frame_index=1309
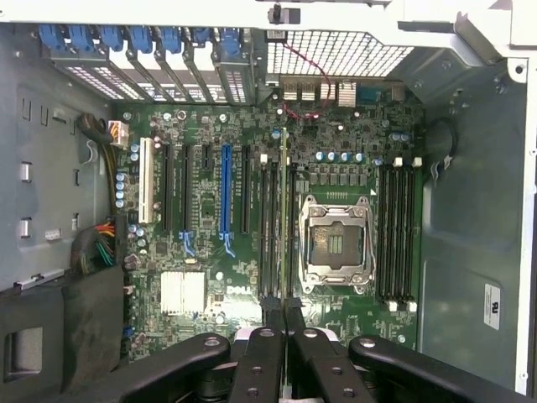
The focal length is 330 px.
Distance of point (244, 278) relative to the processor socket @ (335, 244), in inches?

4.0

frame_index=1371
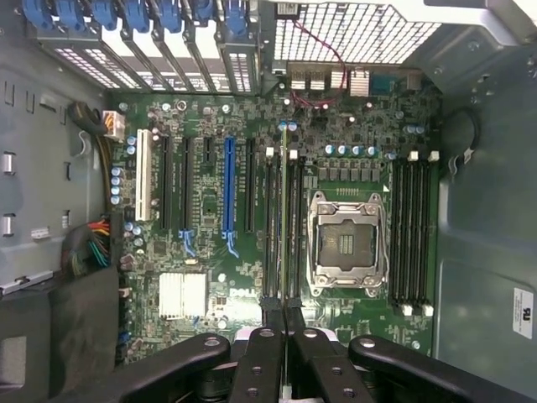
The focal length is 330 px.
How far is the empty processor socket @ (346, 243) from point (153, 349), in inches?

8.6

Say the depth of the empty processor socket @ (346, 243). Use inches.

12.7

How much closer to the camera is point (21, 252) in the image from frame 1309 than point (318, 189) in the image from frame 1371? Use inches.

4.0

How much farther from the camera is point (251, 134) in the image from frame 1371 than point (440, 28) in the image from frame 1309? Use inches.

4.3

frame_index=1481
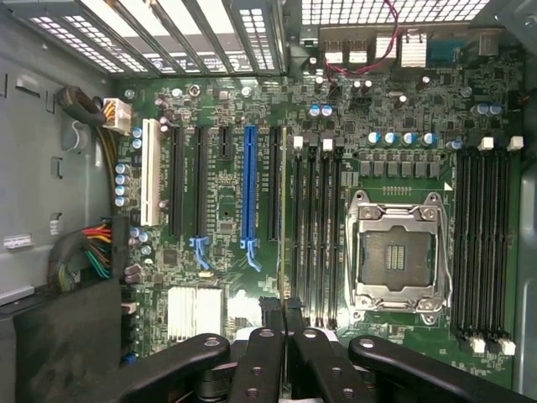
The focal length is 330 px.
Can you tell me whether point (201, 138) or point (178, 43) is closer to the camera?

point (178, 43)

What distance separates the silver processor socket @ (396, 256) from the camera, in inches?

10.1

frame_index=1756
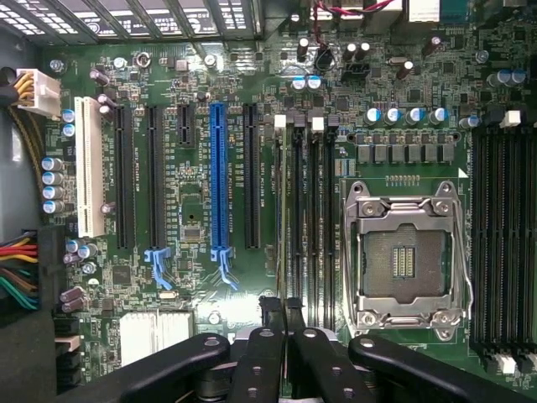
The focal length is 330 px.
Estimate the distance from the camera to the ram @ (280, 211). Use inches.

8.3

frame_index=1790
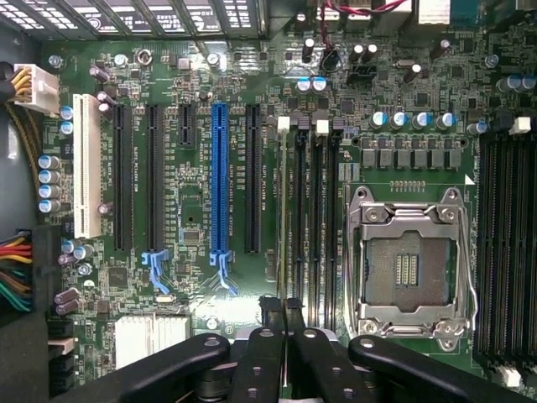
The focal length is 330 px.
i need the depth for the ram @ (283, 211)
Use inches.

8.1

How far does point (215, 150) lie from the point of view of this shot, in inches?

7.9

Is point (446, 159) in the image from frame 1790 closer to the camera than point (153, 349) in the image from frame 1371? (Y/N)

Y.

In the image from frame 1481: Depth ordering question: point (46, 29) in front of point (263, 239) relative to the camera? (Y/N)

Y.

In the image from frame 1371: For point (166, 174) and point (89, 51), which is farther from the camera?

point (166, 174)

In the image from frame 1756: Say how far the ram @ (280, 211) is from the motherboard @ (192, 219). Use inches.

2.2

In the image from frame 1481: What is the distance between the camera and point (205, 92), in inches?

10.8

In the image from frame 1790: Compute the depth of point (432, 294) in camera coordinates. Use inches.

8.0

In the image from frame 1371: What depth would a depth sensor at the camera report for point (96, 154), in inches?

12.1

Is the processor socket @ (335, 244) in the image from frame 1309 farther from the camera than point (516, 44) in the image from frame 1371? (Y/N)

Y.

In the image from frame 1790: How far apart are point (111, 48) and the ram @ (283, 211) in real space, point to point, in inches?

5.9

